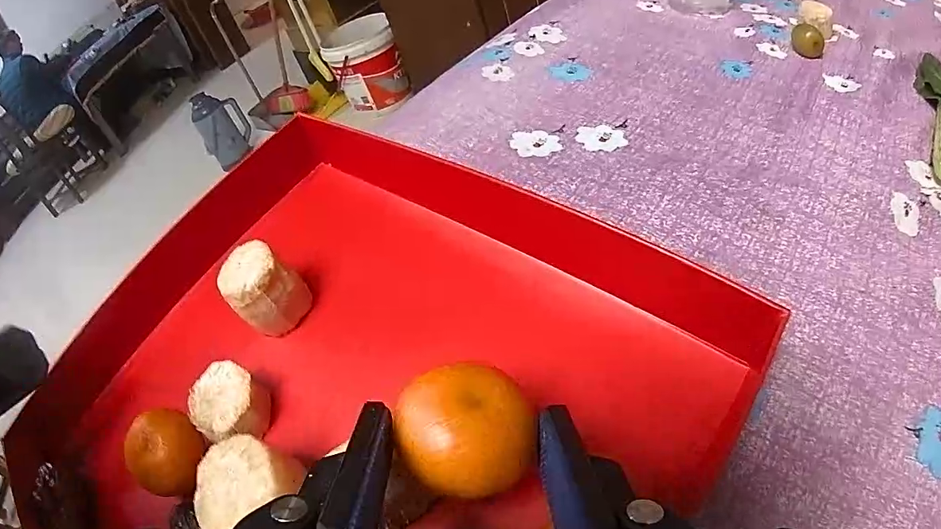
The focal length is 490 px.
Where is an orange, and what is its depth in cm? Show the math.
Location: (461, 421)
Opposite edges: (395, 431), (535, 431)
Size in the image = 535 - 395 = 140 px
True size ~ 3.4 cm
Depth = focal length * true size / size in the image = 490 * 3.4 / 140 = 11.9 cm
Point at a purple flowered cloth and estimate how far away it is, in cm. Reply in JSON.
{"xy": [833, 205], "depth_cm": 16.8}
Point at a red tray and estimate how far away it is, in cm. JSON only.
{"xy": [426, 260], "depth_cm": 19.7}
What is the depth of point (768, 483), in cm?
11.9
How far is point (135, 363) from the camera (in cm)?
20.1
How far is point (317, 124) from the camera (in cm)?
22.3
